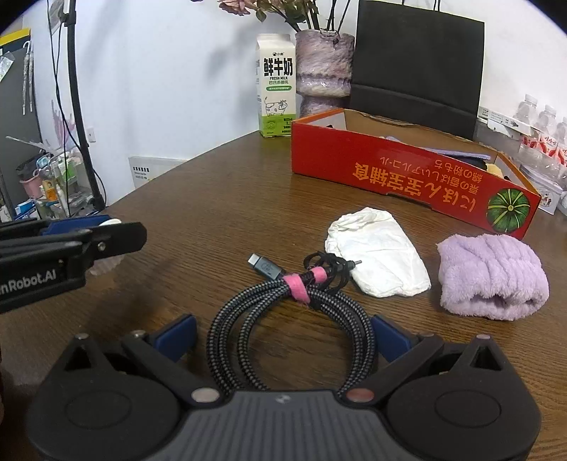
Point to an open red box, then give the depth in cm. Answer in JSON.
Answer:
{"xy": [408, 170], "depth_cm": 26.2}

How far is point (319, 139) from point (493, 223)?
23.5 cm

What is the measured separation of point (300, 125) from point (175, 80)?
68.8 cm

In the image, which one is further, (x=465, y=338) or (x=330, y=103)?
(x=330, y=103)

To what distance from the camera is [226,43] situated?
549 mm

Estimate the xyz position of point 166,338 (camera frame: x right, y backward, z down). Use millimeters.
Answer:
(-49, -97, 34)

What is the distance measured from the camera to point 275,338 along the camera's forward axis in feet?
0.486

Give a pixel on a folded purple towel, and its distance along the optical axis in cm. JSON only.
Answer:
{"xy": [493, 273], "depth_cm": 12.7}

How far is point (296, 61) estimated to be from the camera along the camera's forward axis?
0.435m

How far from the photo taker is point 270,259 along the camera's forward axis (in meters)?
0.206

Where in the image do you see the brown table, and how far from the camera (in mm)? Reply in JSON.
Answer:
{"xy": [220, 199], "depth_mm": 287}

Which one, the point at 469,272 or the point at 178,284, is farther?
the point at 178,284

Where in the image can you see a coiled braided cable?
(294, 316)

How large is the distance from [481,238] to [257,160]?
0.328 meters

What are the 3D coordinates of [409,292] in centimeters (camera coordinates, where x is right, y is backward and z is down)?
(8.6, -16.6, 2.5)

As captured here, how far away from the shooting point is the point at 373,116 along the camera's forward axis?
0.431 metres

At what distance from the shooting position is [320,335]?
5.87 inches

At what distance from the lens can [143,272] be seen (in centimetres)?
19.2

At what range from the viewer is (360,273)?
6.95 inches

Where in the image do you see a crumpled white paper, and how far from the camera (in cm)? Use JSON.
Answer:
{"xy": [376, 255], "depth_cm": 19.1}

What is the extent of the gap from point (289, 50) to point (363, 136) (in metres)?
0.310

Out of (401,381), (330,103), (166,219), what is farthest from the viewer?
(330,103)
